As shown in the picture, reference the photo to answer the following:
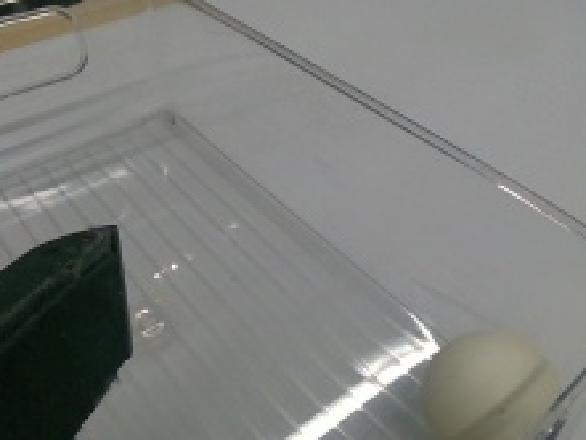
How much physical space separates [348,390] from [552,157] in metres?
0.175

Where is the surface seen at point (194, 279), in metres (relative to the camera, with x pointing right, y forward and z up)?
(-0.039, 0.239, -0.024)

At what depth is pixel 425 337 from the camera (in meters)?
0.213

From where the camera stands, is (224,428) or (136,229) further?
(136,229)

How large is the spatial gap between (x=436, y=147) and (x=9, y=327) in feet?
0.428

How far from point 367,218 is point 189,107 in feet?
0.429

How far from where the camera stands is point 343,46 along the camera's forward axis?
0.386 metres

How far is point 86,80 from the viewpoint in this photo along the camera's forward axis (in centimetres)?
30.9

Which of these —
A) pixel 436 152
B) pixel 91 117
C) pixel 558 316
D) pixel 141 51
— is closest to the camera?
pixel 436 152

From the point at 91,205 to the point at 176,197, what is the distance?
0.038 metres

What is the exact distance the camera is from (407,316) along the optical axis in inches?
8.71

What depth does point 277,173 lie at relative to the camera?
290 mm

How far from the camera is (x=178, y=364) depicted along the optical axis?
0.692 feet

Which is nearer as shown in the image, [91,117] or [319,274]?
[319,274]

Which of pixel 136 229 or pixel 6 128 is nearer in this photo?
pixel 136 229

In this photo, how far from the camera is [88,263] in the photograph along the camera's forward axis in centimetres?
8.1

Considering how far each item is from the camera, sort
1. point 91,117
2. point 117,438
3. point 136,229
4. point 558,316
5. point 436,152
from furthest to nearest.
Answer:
point 91,117, point 136,229, point 558,316, point 117,438, point 436,152

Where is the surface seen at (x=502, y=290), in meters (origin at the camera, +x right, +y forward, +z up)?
(0.086, 0.229, -0.029)

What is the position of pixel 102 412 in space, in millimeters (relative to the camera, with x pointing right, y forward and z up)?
(-62, 199, -63)

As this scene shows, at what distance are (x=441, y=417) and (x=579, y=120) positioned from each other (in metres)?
0.231

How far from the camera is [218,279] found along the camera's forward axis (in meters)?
0.239

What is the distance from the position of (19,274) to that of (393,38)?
1.184ft

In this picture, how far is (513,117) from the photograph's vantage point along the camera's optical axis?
0.319m
